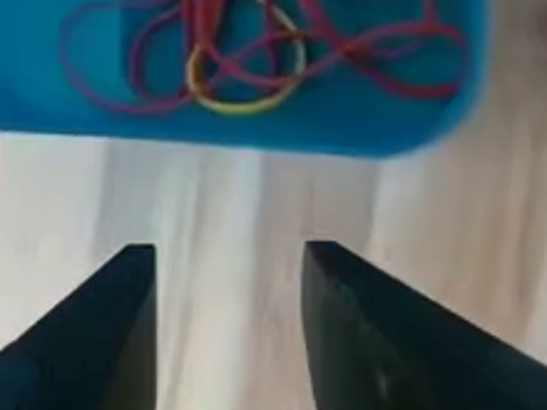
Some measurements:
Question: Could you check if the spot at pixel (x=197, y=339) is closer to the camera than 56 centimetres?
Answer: Yes

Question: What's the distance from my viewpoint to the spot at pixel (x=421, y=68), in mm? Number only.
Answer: 214

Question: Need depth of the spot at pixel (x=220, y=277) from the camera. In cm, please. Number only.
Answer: 24.6

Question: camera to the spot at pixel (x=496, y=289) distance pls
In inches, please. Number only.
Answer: 8.6

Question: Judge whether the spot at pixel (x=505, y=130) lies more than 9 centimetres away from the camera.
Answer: Yes

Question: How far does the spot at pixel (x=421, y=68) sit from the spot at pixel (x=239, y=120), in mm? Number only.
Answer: 51

